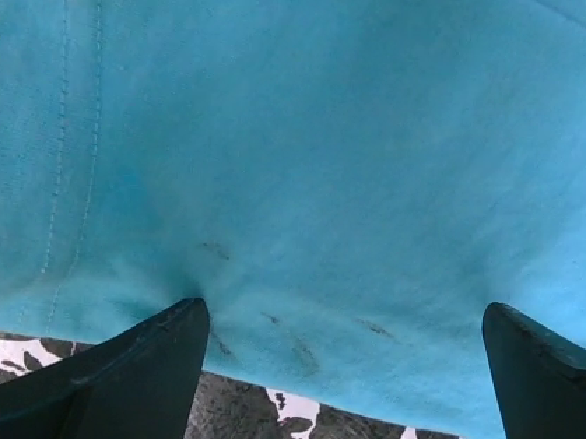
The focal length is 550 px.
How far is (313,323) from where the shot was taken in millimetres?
154

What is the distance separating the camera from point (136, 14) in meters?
0.12

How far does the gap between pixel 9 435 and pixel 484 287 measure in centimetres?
12.3

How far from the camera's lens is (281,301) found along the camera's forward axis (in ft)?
0.49

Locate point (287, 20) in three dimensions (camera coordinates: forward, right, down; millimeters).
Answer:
(124, -1, -44)

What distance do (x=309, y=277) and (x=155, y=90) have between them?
60 millimetres

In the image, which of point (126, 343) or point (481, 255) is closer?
point (126, 343)

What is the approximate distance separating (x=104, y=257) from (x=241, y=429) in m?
0.07

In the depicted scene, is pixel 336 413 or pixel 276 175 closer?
pixel 276 175

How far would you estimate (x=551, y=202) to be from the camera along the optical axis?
0.14 metres

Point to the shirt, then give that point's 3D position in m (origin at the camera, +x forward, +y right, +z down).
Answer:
[390,143], at (0.135, 0.025, -0.019)

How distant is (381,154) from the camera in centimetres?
13.6

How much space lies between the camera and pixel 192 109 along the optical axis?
132 mm

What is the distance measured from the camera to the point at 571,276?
0.15m

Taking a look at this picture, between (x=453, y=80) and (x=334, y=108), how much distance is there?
29 millimetres

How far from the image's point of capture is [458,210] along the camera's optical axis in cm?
14.3

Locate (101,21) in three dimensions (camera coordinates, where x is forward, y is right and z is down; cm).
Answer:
(12.5, -4.1, -4.3)

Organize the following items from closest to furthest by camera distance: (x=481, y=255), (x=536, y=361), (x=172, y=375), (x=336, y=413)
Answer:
(x=536, y=361)
(x=172, y=375)
(x=481, y=255)
(x=336, y=413)
